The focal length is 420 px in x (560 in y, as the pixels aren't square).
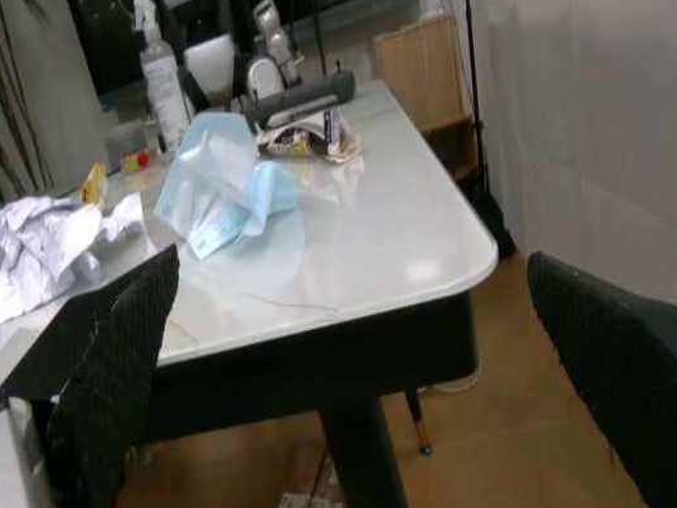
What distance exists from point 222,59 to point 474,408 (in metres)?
1.008

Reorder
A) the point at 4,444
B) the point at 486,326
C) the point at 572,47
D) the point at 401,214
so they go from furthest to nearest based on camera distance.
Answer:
1. the point at 486,326
2. the point at 572,47
3. the point at 401,214
4. the point at 4,444

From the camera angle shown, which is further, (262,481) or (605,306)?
(262,481)

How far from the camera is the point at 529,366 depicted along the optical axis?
52.10 inches

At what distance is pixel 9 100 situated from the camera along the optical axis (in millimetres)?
2288

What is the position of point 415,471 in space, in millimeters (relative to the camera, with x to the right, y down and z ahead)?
(202, 437, 1123)

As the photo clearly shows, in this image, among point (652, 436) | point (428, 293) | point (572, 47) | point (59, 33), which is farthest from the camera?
point (59, 33)

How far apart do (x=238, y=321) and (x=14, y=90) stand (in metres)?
2.887

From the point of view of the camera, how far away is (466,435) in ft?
3.861

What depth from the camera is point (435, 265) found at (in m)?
0.207

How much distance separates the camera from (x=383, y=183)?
0.321 meters

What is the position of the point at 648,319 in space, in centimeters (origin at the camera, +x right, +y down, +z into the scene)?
(6.1, 1.0, 8.6)

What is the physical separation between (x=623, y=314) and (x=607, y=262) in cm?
116.1

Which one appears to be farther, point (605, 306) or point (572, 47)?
point (572, 47)

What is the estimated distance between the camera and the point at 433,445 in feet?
3.856

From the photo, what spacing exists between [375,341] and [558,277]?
0.101 m

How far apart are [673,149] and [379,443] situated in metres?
0.809

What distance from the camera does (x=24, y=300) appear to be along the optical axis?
0.304m

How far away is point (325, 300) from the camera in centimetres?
20.6

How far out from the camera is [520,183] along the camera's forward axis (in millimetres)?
1555

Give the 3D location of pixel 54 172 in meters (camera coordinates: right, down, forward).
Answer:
(-1.867, -0.403, 2.566)

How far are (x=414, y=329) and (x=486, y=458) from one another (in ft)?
3.415

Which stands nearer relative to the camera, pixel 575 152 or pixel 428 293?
pixel 428 293
